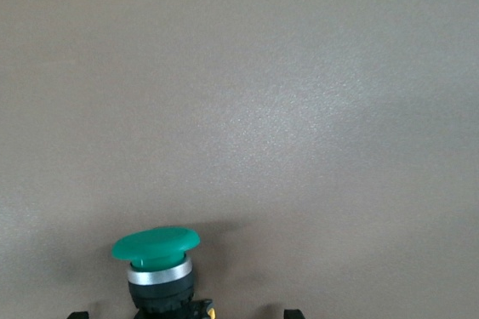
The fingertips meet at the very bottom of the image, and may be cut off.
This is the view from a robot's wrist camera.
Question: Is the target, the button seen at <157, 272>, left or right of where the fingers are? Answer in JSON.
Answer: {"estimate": "left"}

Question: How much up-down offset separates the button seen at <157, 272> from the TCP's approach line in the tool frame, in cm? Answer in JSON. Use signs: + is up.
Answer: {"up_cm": 3.1}

